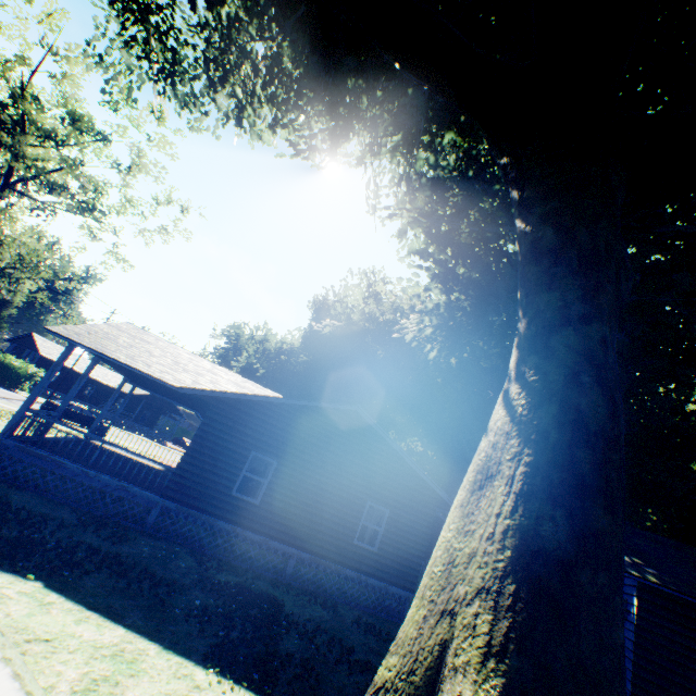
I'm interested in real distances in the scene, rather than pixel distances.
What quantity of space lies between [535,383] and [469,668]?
4.26m

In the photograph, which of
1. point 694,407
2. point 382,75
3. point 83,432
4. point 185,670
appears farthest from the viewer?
point 694,407

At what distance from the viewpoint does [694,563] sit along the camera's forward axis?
38.1 ft

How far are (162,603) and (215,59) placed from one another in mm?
26451

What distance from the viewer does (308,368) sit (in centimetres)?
3306

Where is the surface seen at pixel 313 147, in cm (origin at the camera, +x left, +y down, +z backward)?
(151, -886, -1536)

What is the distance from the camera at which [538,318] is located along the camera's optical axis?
273 inches

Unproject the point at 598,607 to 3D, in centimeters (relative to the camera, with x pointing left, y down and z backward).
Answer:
(-337, 348, -467)

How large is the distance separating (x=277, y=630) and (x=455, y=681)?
5811 millimetres

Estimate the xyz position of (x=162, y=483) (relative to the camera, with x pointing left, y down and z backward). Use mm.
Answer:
(7813, 5705, -14664)

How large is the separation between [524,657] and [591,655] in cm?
116

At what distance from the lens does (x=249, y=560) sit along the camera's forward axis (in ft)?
39.6

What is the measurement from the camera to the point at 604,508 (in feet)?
16.9

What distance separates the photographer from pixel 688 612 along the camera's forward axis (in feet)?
31.7

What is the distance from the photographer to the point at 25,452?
10.7 metres

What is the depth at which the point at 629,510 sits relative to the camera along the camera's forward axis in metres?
22.2

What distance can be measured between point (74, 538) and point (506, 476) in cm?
1018

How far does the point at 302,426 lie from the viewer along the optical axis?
13703mm

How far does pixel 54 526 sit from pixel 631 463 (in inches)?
969

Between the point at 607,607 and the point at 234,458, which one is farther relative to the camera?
the point at 234,458

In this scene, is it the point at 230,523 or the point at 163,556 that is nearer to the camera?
the point at 163,556

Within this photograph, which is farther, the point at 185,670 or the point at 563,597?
the point at 185,670

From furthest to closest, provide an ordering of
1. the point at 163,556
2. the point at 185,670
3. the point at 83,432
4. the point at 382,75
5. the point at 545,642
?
the point at 382,75
the point at 83,432
the point at 163,556
the point at 185,670
the point at 545,642
